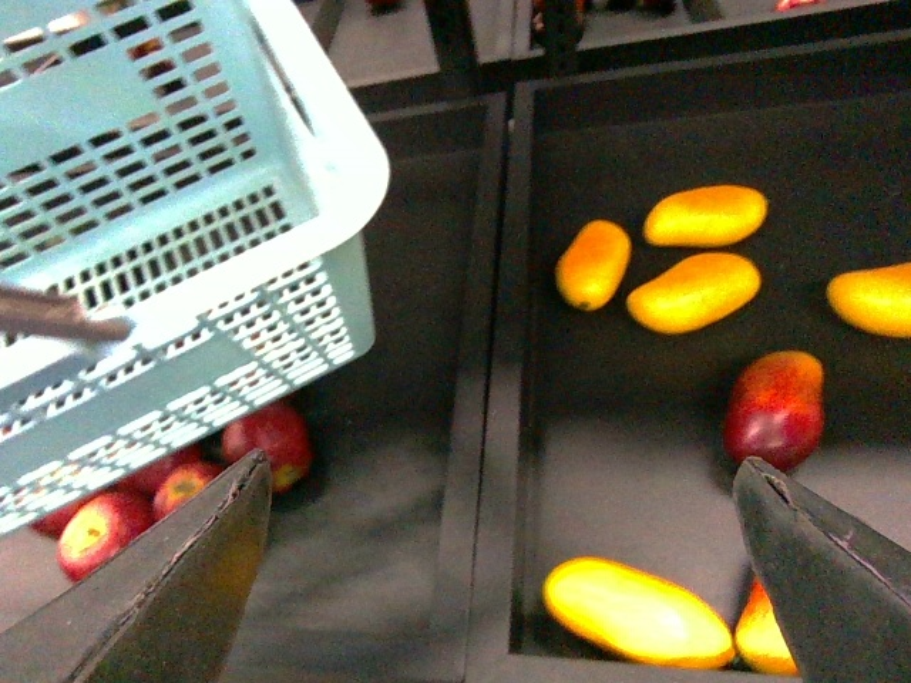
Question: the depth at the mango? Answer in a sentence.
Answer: It's about 42.1 centimetres away.

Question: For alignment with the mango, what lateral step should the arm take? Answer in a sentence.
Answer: I'd say 22.8 centimetres right.

